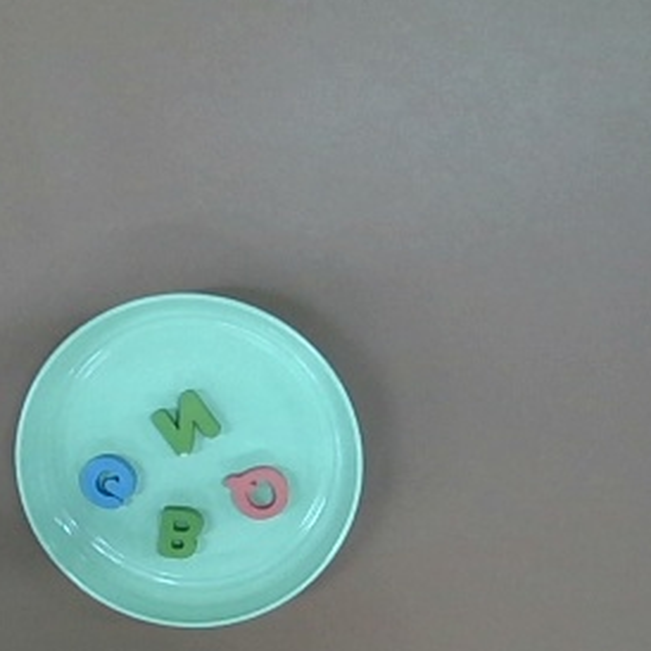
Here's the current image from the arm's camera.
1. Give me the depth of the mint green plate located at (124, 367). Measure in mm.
About 533 mm from the camera.
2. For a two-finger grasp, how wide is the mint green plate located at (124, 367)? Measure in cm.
The mint green plate located at (124, 367): about 19.7 cm.
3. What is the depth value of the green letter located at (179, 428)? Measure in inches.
About 21.2 in.
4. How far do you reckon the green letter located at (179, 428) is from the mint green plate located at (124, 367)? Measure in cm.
Looks like 4.8 cm.
